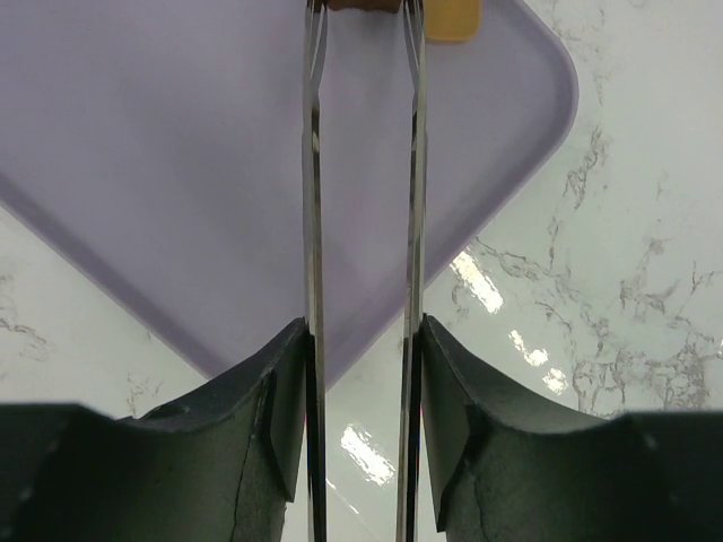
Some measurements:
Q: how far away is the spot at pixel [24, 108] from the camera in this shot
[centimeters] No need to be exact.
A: 20 cm.
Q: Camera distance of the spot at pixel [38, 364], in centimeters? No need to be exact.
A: 21 cm.
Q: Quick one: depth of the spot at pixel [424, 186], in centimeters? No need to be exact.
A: 21 cm.
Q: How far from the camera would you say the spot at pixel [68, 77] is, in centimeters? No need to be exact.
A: 20 cm.
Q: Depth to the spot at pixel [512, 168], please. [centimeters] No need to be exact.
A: 21 cm.
